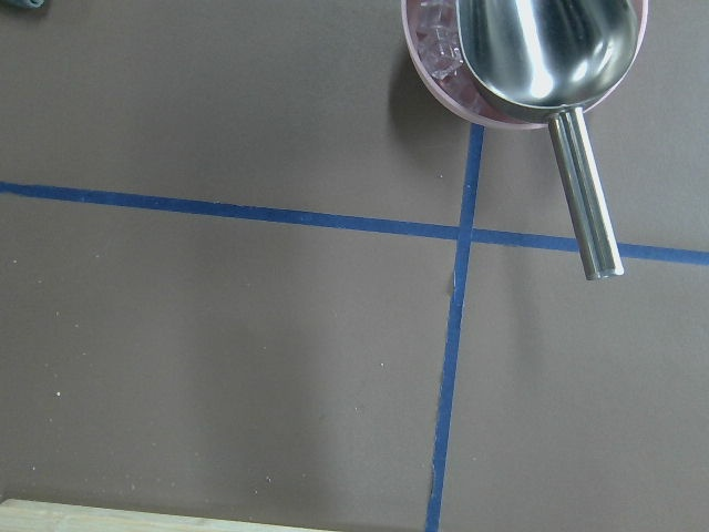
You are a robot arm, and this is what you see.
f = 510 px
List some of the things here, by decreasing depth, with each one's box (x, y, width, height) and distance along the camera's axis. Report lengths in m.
clear ice cube: [419, 29, 44, 51]; 0.337 m
pink bowl: [401, 0, 248, 130]; 0.315 m
metal scoop: [458, 0, 181, 279]; 0.293 m

